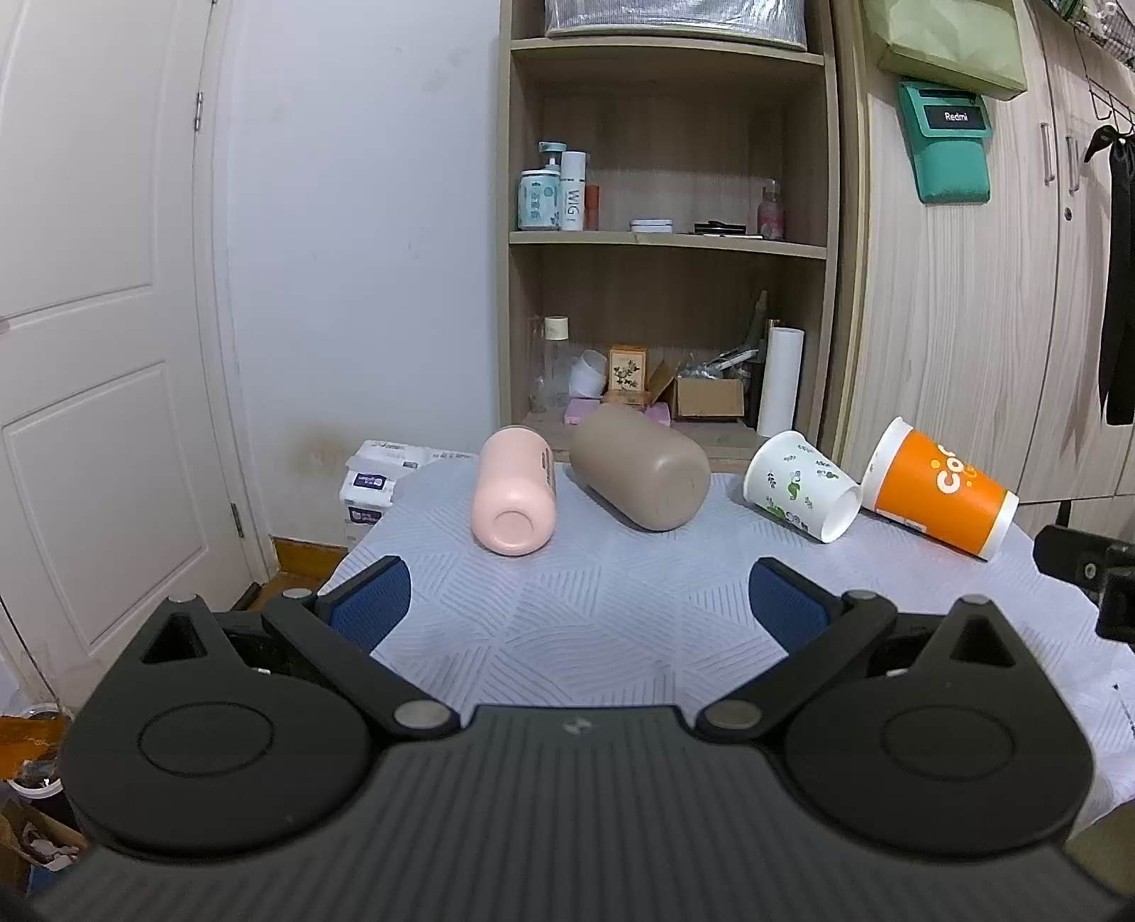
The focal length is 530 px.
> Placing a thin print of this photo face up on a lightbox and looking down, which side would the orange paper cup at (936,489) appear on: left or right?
right
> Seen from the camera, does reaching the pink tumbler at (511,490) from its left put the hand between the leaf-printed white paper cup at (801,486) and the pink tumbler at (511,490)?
no
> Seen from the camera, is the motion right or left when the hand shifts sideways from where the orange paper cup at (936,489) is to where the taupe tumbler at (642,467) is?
left
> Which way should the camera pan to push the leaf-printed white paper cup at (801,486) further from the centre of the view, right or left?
left
